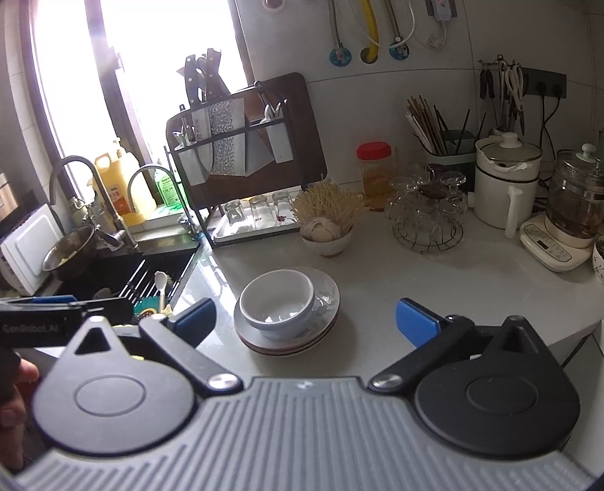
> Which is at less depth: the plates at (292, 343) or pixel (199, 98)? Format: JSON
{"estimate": "plates at (292, 343)"}
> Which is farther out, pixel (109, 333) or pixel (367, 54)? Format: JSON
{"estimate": "pixel (367, 54)"}
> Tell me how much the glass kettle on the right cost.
The photo can't tell me what the kettle cost.
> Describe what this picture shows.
A gripper with blue-padded fingers faces a kitchen counter holding a white bowl on stacked plates, with a sink, a rack of knives, glasses and small appliances around it.
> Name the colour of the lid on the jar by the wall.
The jar's lid is red.
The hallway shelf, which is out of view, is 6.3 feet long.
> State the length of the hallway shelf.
6.3 feet
